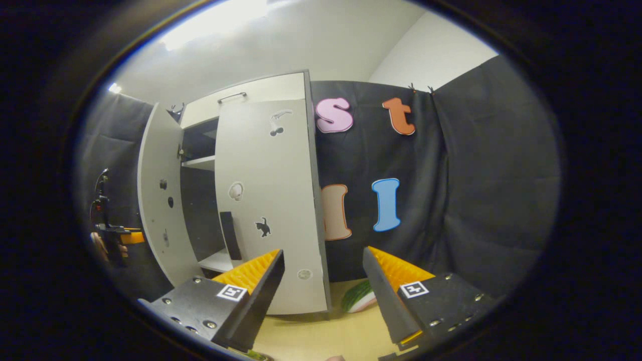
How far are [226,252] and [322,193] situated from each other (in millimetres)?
586

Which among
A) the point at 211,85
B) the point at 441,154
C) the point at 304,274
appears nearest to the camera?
the point at 304,274

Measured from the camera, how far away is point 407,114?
2.621ft

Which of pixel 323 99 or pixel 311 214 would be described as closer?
pixel 311 214

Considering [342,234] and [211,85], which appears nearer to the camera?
[342,234]

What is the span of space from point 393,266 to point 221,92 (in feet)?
2.390

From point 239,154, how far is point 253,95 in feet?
0.816

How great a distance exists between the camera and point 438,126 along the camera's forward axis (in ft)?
2.547

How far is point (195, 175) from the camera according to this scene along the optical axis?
52.2 centimetres

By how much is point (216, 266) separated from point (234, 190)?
14.93 inches

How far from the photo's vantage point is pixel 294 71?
0.447m

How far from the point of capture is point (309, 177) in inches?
16.50

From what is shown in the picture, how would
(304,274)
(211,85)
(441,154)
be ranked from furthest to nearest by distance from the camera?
(211,85), (441,154), (304,274)

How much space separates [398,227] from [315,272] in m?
0.600

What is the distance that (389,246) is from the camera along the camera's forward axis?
80.3cm

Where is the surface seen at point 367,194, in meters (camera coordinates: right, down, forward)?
(0.236, 0.060, 0.794)

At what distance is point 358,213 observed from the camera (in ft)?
2.612

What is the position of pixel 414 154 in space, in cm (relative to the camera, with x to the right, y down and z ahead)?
(53.2, -19.3, 79.8)

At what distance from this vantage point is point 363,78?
6.312ft

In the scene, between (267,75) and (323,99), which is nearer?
(267,75)

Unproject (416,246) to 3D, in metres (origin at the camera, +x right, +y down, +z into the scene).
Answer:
(0.583, 0.435, 0.803)

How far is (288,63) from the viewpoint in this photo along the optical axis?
1.478 metres

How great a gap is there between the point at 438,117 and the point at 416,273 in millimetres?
1159
